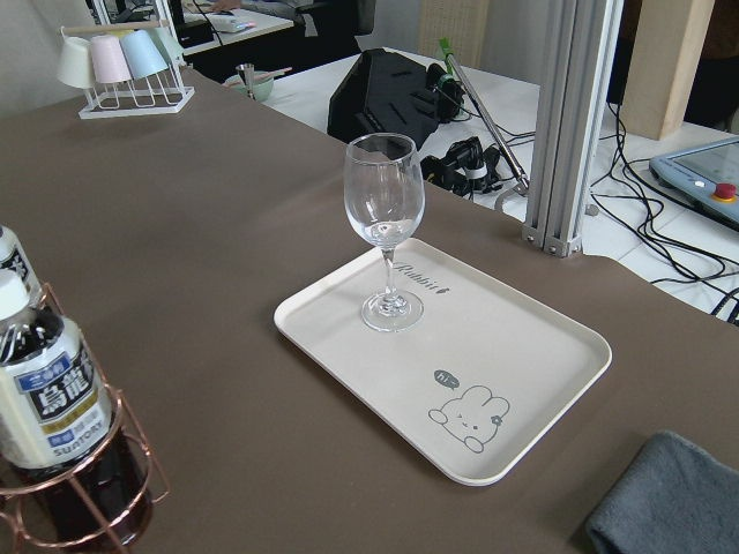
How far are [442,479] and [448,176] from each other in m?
0.561

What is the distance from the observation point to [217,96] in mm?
1230

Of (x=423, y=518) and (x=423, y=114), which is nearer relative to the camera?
(x=423, y=518)

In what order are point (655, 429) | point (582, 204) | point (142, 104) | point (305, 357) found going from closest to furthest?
point (655, 429)
point (305, 357)
point (582, 204)
point (142, 104)

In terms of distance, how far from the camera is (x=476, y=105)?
3.887 ft

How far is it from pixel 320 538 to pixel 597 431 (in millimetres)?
248

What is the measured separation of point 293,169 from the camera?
90.6 cm

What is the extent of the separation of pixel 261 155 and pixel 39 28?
4.007 feet

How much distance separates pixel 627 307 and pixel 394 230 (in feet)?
0.906

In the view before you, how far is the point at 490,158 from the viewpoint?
1.024 metres

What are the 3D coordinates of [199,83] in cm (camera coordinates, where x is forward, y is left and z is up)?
(132.0, 42.5, 47.4)

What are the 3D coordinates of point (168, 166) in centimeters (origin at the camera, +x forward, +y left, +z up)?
(95.1, 36.1, 19.4)

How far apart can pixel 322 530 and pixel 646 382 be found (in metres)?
0.318

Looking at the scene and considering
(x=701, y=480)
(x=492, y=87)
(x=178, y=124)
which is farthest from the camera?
(x=492, y=87)

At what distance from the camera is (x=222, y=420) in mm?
500

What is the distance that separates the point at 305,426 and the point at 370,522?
0.110 m

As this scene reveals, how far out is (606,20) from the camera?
1.592 feet

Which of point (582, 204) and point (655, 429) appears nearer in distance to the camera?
point (655, 429)

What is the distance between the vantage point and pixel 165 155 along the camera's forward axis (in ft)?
3.260

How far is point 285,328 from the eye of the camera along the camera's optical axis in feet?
1.928

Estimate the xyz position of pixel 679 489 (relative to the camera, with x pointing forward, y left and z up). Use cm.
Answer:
(40.1, -23.3, -16.2)

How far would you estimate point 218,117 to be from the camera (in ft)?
3.703

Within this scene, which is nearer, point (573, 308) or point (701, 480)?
point (701, 480)
